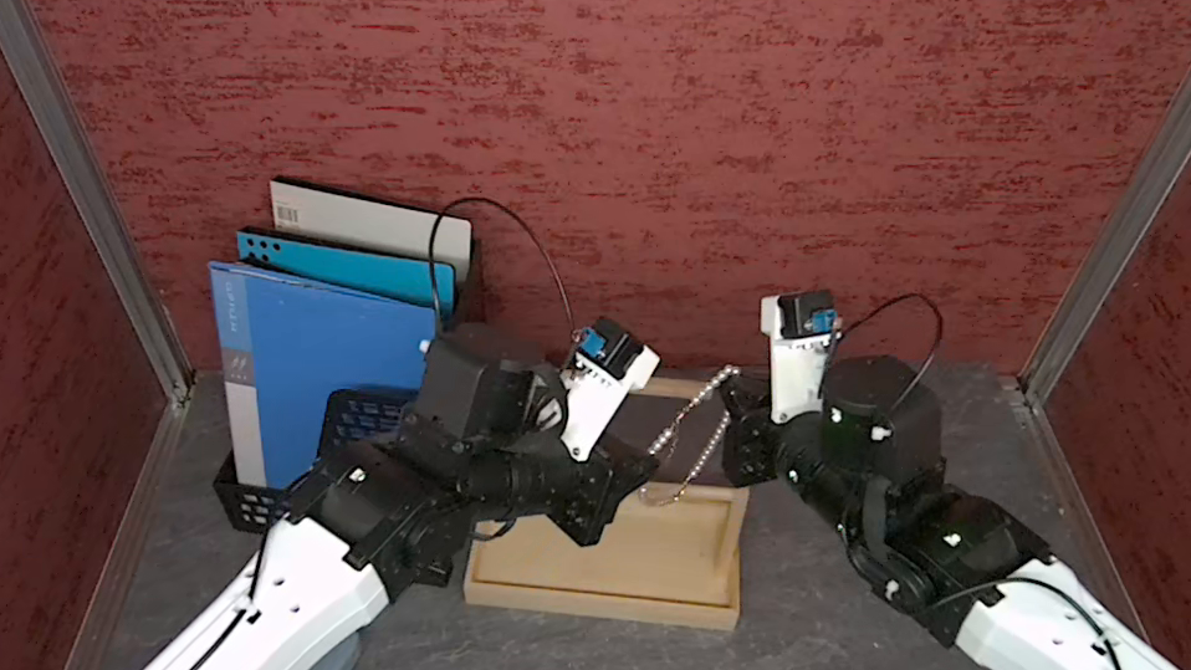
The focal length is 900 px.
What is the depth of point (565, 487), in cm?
61.2
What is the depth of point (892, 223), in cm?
108.0
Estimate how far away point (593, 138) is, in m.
0.988
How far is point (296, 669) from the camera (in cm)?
48.1
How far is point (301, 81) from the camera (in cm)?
94.2
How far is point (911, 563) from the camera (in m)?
0.537
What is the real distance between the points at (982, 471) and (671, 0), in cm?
68.4
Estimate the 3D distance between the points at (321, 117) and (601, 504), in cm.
61.4
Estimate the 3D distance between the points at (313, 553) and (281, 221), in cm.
65.3
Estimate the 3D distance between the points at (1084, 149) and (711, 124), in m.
0.423
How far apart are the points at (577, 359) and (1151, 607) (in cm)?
83.2
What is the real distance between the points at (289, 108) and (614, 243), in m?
0.396
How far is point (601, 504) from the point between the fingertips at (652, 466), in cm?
10.9
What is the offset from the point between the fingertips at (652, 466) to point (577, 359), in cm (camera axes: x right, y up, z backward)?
-5.9, 7.2, 9.8
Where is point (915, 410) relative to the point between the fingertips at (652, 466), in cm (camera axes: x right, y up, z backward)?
13.7, 3.4, 17.7
